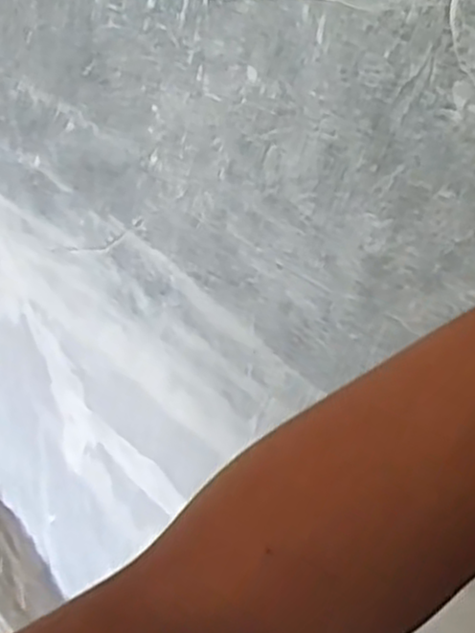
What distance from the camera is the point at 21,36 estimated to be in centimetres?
60.1

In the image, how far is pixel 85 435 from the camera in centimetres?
90.1

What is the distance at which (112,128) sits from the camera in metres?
0.584

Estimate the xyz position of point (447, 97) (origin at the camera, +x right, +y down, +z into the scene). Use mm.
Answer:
(111, -118, 380)

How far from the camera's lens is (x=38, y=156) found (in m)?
0.680

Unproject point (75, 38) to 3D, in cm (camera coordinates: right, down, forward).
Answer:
(-13.2, -22.6, 55.4)

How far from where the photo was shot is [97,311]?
0.729 meters

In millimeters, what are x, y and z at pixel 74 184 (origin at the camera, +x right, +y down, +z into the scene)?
(-151, -124, 652)

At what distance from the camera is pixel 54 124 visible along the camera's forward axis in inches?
24.93

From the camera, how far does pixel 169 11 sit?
476 mm

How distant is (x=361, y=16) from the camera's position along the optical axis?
38.9cm

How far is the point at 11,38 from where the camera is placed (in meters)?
0.614
